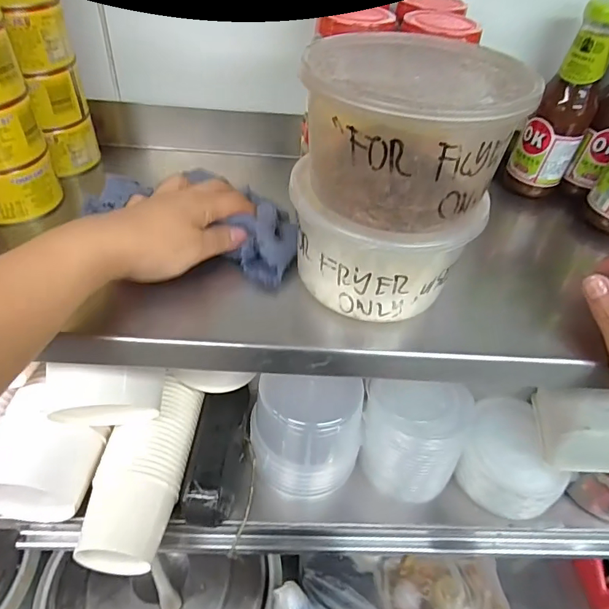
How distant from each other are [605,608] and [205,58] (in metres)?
1.481

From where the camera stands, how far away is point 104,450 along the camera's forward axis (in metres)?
0.545

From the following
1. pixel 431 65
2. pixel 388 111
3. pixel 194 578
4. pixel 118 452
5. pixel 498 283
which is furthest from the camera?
pixel 194 578

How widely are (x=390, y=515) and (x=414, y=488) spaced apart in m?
0.098

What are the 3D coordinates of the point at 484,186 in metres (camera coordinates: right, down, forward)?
(0.116, -0.076, 0.293)

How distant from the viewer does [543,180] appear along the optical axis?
50.7 cm

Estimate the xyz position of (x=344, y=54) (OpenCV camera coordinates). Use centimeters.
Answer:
(2.7, -16.9, 30.8)

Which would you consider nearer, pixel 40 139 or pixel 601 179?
pixel 40 139

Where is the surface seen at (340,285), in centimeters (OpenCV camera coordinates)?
(2.7, -1.4, 33.9)

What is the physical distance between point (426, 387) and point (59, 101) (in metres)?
0.496

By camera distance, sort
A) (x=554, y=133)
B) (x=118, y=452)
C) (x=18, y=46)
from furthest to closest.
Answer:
(x=118, y=452) → (x=554, y=133) → (x=18, y=46)

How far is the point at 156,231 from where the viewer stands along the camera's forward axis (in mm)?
322

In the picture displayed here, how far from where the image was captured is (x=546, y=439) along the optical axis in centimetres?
58.3

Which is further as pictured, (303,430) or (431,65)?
(303,430)

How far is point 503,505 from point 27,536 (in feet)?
1.927

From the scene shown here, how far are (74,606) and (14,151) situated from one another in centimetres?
82.5

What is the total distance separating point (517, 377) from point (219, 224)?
1.536 ft

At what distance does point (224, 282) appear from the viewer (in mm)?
414

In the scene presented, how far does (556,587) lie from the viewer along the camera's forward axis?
1.208 metres

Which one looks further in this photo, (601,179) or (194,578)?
(194,578)

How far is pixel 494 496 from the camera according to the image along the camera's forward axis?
22.15 inches

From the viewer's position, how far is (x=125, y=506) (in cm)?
50.0

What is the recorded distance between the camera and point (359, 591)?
91.6 cm
